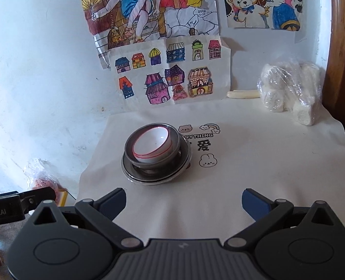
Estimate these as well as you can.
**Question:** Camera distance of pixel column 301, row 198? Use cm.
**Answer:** 27.9 cm.

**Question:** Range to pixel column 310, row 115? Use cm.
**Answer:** 38.0 cm.

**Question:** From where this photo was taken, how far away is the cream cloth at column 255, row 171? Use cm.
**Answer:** 35.7 cm.

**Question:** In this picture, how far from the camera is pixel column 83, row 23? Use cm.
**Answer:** 42.3 cm.

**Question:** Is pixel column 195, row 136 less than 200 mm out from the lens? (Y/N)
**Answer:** N.

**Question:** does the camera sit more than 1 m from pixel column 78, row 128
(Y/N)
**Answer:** N.

